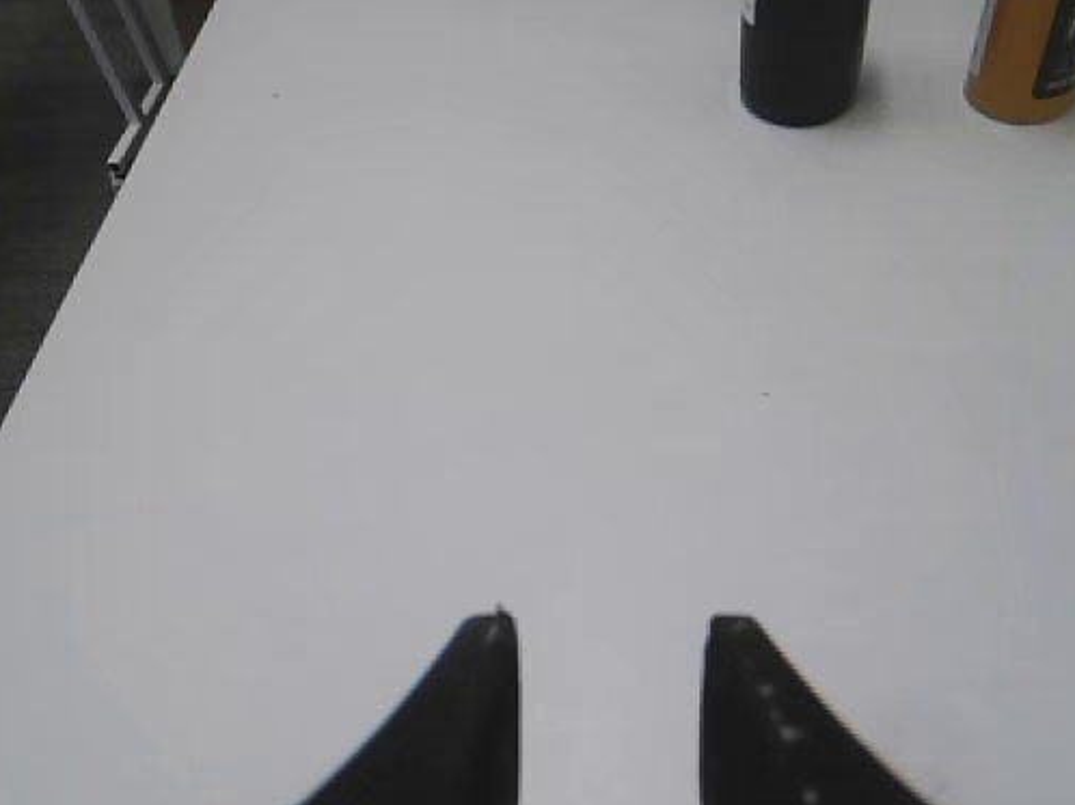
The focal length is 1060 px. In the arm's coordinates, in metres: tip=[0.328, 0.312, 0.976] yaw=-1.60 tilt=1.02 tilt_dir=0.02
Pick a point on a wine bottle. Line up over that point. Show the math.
Wine bottle: pixel (810, 24)
Where the gripper would land: below the picture
Gap right in the picture ≈ 0.083 m
Gap up in the picture ≈ 0.387 m
Picture right, in the arm's axes = (cos(yaw), sin(yaw)) = (cos(-1.60), sin(-1.60)) = (-0.029, -1.000)
Picture up, in the arm's axes = (-sin(yaw), cos(yaw)) = (1.000, -0.029)
Move = gap right × picture right + gap up × picture up = 0.083 × (-0.029, -1.000) + 0.387 × (1.000, -0.029) = (0.385, -0.094) m
New position = tip + move = (0.328, 0.312) + (0.385, -0.094) = (0.713, 0.218) m
Distance to move = √(0.385² + (-0.094)²) = 0.396 m
Lined up before the move (within 0.02 m)? 0.396 ≥ 0.02, so no
